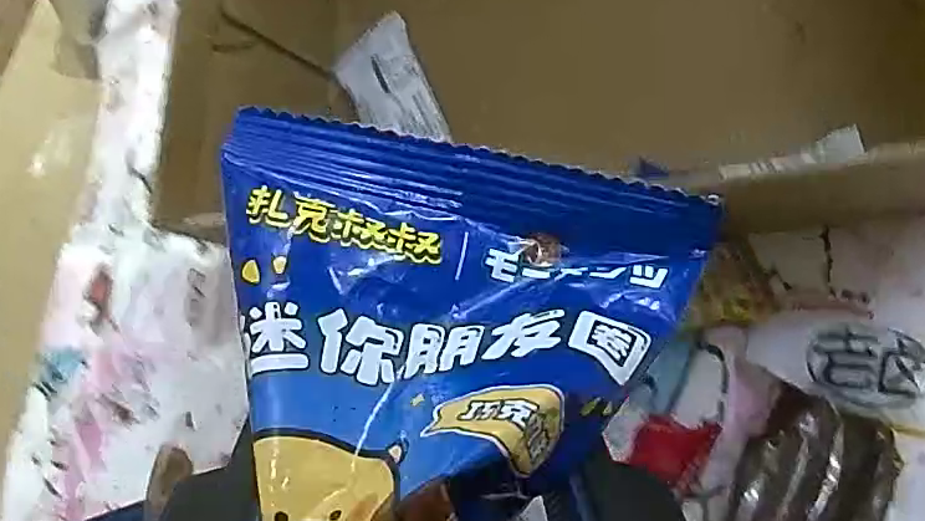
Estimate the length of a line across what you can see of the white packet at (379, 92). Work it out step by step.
Real size ≈ 3.7 cm
Endpoints: (352, 104), (426, 74)
Size in the image = √((426 - 352)² + (104 - 74)²) = 80 px
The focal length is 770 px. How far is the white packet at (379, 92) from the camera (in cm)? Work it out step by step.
Depth = focal length × real size / size in the image = 770 × 3.7 / 80 = 35.6 cm
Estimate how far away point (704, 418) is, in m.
0.235
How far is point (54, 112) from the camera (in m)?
1.639
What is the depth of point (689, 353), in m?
0.249
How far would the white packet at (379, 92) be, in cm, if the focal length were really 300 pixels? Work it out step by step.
Depth = focal length × real size / size in the image = 300 × 3.7 / 80 = 13.9 cm
